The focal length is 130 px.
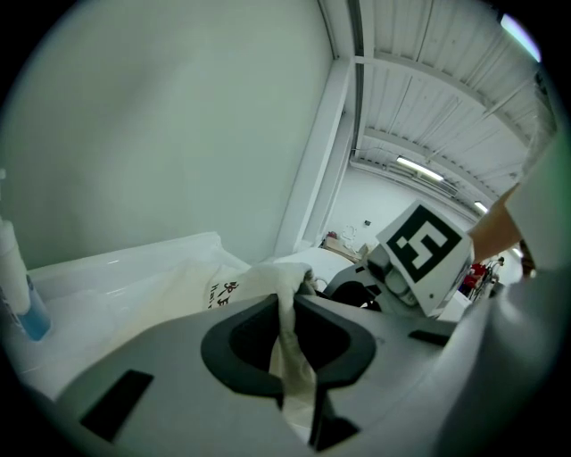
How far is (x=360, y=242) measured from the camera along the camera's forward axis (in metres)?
4.061

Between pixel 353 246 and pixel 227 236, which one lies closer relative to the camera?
pixel 227 236

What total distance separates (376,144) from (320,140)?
9.654 ft

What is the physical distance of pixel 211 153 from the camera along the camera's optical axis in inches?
14.71

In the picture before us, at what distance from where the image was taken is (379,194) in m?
3.744

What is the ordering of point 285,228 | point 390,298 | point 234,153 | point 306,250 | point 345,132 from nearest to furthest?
point 390,298 < point 234,153 < point 285,228 < point 306,250 < point 345,132

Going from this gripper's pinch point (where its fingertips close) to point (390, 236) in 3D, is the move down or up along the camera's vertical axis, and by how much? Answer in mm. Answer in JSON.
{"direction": "up", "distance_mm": 46}

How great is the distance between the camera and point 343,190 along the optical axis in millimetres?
4086

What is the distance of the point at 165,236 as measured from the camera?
32.4cm

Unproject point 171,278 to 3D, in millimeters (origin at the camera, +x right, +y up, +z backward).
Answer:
(-205, -91, -192)

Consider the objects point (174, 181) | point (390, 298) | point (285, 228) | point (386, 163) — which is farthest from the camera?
point (386, 163)

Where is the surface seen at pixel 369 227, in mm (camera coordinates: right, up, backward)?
(2715, 49, -3945)

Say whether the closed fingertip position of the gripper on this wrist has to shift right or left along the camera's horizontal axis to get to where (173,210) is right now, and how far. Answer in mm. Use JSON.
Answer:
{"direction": "left", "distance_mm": 339}

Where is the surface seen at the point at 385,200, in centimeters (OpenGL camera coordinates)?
(320.9, 90.9, -369.8)

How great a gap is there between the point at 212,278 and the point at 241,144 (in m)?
0.498

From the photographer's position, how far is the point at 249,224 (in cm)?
73.0

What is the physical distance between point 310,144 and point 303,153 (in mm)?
103

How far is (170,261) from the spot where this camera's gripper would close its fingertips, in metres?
0.260

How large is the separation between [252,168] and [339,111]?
1.118 m

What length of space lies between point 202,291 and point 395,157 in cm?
457.5

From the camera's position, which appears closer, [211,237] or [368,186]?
[211,237]

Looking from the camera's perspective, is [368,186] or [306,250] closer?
[306,250]

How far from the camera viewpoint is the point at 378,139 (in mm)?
2264

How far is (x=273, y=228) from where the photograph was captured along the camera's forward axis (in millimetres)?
1056

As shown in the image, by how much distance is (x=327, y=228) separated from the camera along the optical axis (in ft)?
14.275

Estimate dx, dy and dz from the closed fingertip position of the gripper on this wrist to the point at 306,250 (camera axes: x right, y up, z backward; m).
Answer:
(0.207, -0.172, -1.267)

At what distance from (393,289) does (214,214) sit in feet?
1.800
